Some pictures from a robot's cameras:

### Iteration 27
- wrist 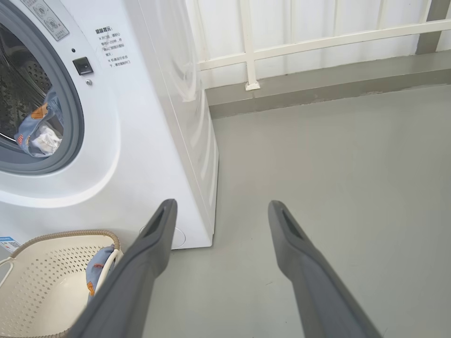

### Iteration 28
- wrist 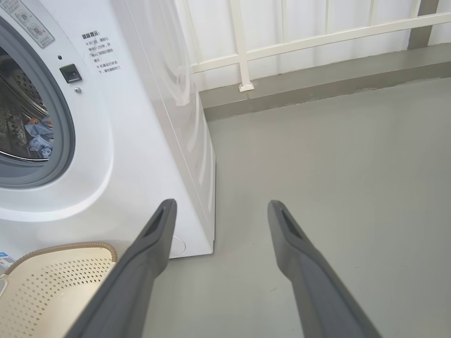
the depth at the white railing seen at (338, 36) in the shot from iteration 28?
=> About 94.4 cm
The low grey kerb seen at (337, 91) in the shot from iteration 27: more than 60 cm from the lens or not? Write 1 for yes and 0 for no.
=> 1

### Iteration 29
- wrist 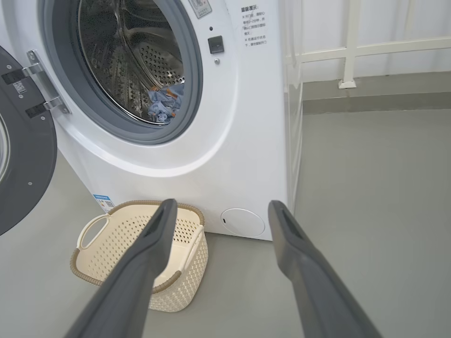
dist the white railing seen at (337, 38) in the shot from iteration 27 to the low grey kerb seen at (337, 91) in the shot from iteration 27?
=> About 21.3 cm
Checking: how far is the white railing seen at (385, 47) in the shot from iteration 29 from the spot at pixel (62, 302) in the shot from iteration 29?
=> About 132.9 cm

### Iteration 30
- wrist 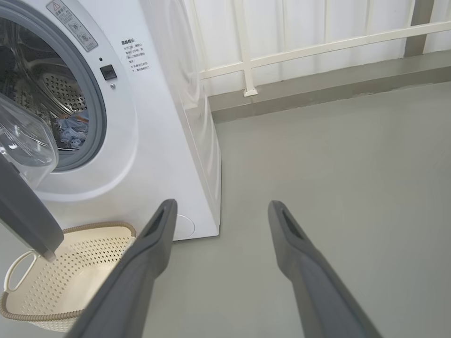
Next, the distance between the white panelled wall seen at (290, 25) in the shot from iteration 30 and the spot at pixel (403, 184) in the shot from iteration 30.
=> About 79.4 cm
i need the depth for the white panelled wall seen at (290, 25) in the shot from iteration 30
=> About 99.7 cm
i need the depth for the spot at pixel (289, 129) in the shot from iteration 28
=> About 88.1 cm
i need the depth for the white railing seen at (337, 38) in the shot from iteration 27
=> About 94.8 cm
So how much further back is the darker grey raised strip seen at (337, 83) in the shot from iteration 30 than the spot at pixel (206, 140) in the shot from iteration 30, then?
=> About 44.3 cm
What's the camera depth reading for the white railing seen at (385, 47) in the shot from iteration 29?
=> About 87.7 cm
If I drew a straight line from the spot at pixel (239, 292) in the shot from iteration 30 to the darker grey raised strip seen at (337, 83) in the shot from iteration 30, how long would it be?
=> About 98.2 cm
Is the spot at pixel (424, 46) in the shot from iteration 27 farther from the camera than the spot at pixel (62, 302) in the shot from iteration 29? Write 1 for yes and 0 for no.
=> 1
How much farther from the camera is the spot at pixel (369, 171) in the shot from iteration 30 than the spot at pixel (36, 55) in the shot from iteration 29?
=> 24.1 cm
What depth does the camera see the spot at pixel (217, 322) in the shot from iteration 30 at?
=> About 43.7 cm
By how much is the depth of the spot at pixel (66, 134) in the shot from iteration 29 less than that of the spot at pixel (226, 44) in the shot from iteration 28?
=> 43.6 cm
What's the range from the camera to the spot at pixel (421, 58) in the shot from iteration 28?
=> About 94.2 cm
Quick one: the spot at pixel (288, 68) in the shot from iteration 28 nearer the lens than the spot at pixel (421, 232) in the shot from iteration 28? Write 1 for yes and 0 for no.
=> 0
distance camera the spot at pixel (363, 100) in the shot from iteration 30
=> About 100.5 cm
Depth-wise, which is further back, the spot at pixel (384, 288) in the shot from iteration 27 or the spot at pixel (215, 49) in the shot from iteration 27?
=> The spot at pixel (215, 49) in the shot from iteration 27
